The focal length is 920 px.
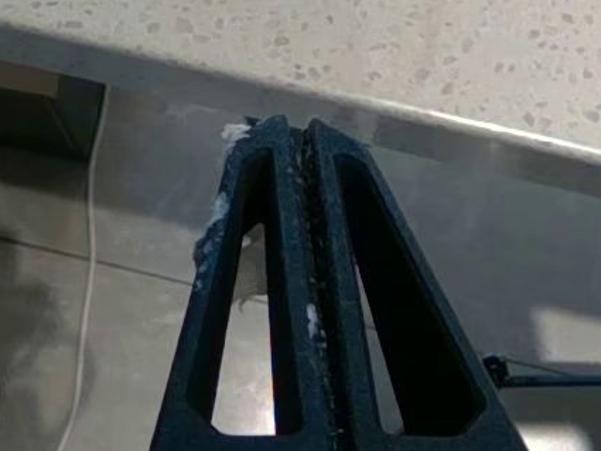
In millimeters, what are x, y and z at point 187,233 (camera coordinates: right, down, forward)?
(-137, 10, 1080)

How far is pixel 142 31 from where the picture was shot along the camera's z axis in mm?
258

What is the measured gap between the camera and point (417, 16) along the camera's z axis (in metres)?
0.268

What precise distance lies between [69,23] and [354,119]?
0.087 metres

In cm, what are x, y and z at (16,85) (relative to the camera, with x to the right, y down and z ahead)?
(-28.2, -13.9, 87.4)

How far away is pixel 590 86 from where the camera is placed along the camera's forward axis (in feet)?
0.885

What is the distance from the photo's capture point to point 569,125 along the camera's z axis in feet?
0.876

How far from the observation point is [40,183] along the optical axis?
42.17 inches

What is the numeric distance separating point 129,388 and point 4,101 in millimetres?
360

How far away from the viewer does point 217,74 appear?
260 millimetres

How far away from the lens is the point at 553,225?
3.545 ft

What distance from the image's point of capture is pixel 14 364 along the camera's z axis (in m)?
1.035

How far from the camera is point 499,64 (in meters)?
0.268

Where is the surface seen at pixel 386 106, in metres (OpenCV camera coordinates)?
(0.024, -0.034, 0.262)
